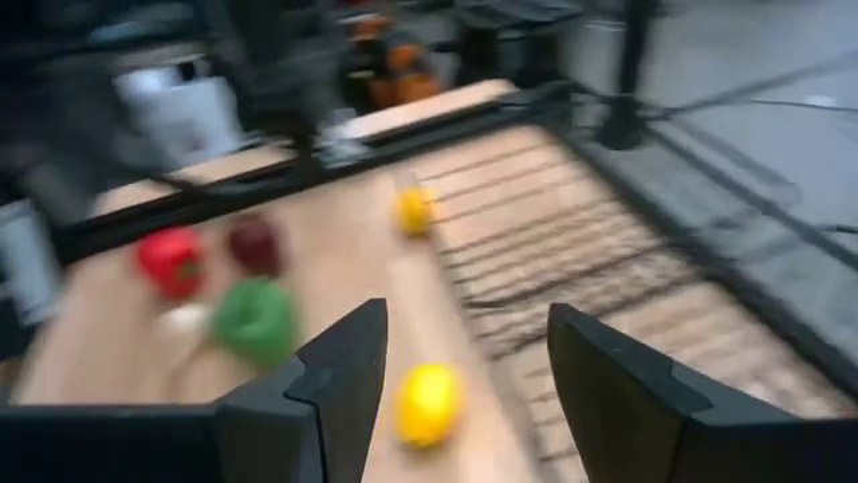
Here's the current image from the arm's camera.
Determine the displacement, expressed in the gripper frame, that brings the fingertips to the lemon at pixel [431, 391]. (in centimeters) Digits only. Count right and down and forward as positive.
Answer: (-1.1, +17.2, +18.4)
The green pepper closer than 80 cm to the fingertips? Write 1 for yes and 0 for no.
Answer: 1
Does reaching the red apple mean moving the hand left or right?
Answer: left
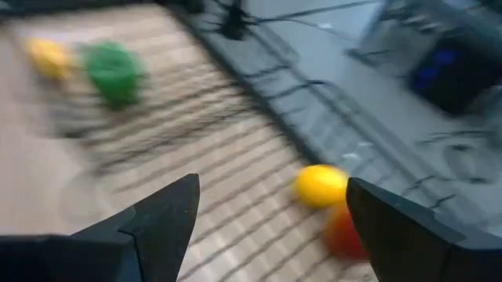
The lemon at pixel [321, 180] closer than 10 cm to the fingertips? Write 1 for yes and 0 for no.
Answer: 0
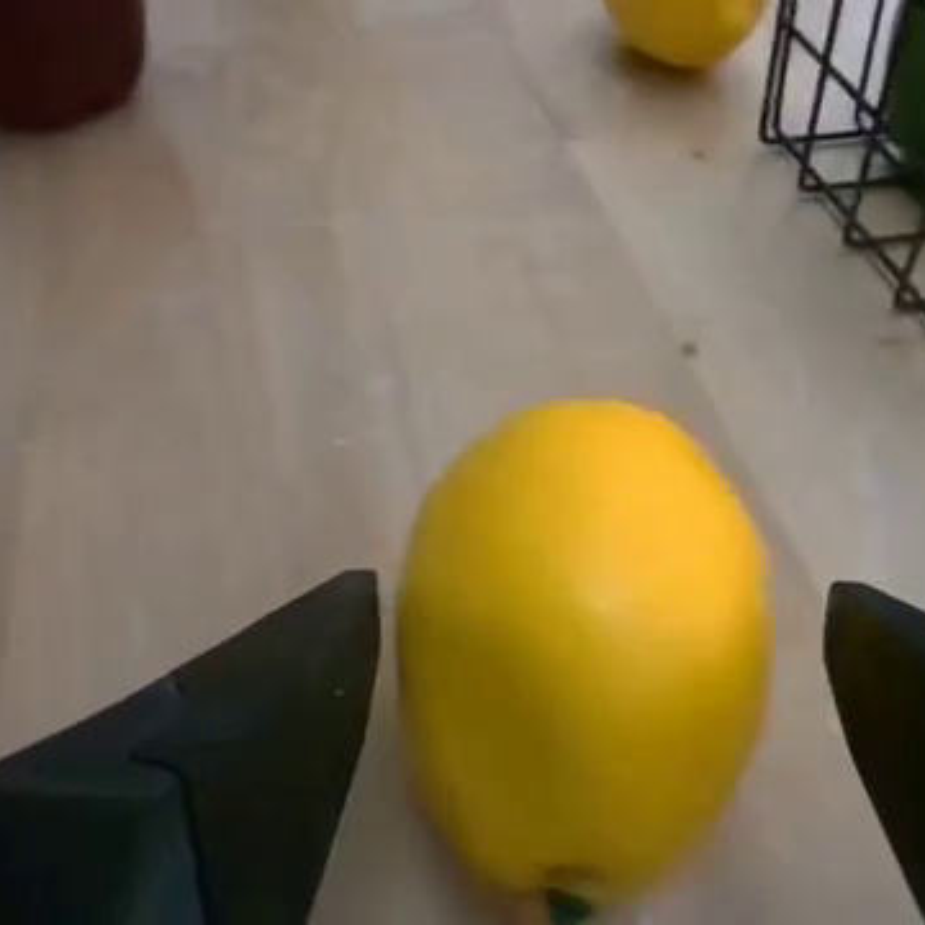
The lemon at pixel [584, 605] closer than 4 cm to the fingertips? Write 1 for yes and 0 for no.
Answer: 1
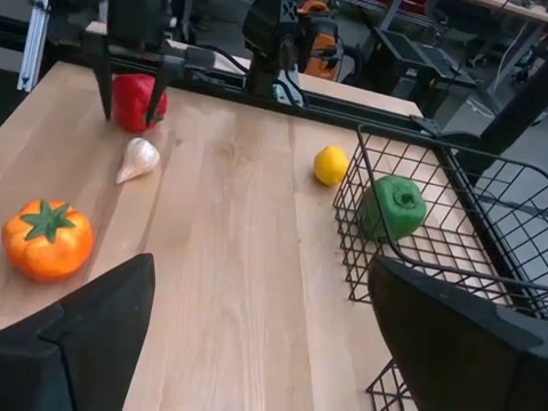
The whitish bulb closer than 60 cm to the fingertips? Write 1 for yes and 0 for no.
Answer: 1
